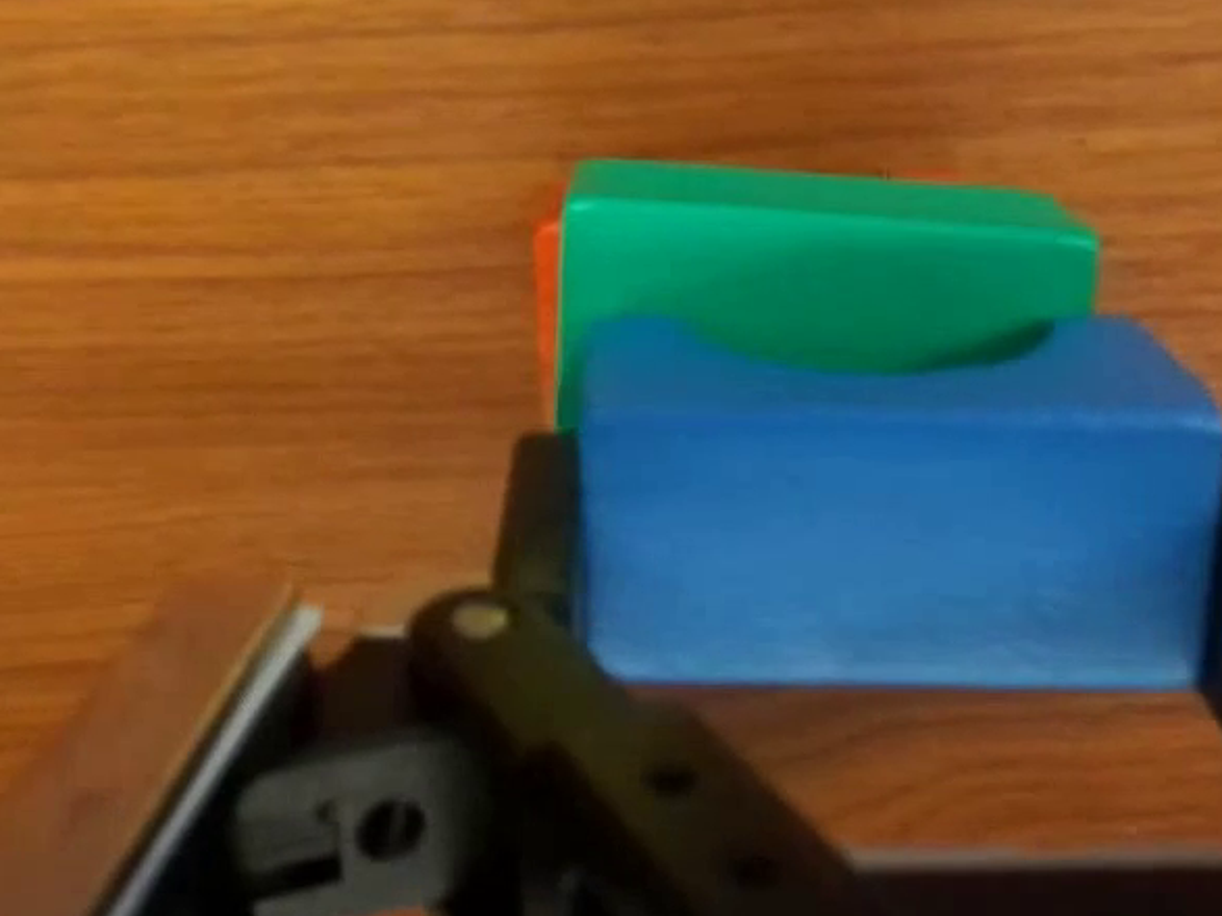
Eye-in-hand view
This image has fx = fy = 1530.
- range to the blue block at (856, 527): 14.8 centimeters
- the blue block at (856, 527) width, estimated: 3.1 centimeters
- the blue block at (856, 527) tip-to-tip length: 6.1 centimeters
